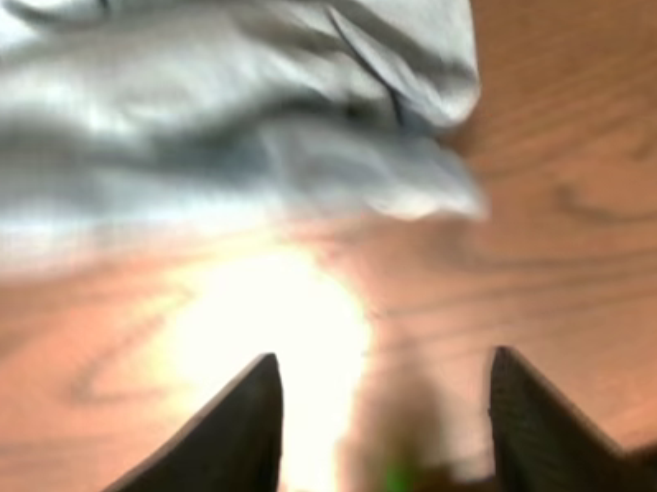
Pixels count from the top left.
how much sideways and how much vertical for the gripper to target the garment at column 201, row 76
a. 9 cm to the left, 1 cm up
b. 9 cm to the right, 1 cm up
a
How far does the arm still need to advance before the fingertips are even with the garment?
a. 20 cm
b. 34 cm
a
